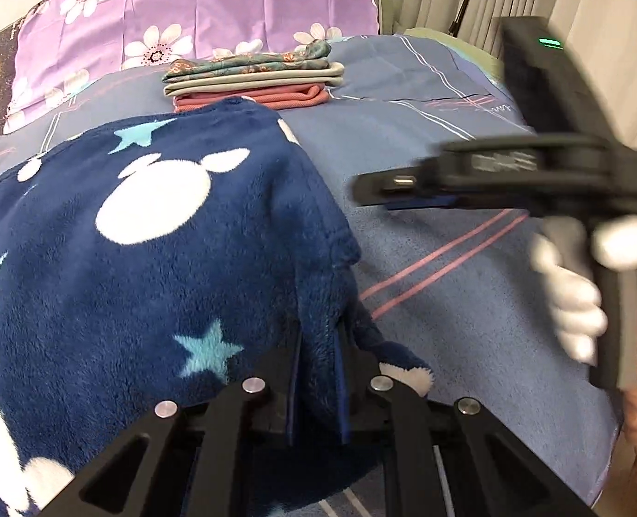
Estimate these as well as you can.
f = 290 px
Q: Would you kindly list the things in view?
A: Patterned navy fleece, folded fabric stack, blue bedding, purple floral fabric, black grippers, white-gloved fingers
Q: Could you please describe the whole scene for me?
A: A fuzzy navy fabric with white and light blue shapes is spread over blue bedding, with its edge between the jaws of a black gripper. Behind it sits a small stack of folded fabrics, with purple floral fabric further back. On the right, fingers in a white glove are by another black device with a small green light.
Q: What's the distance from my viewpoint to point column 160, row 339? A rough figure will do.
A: 0.09 m
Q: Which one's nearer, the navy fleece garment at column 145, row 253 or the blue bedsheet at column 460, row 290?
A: the navy fleece garment
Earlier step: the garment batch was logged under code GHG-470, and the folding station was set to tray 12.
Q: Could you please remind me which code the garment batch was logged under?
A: The garment batch was logged under code GHG-470.
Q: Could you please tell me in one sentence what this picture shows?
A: A black gripper is holding a dark blue fleece item with white and light blue shapes over a bed, while a second black gripper device is visible on the right.
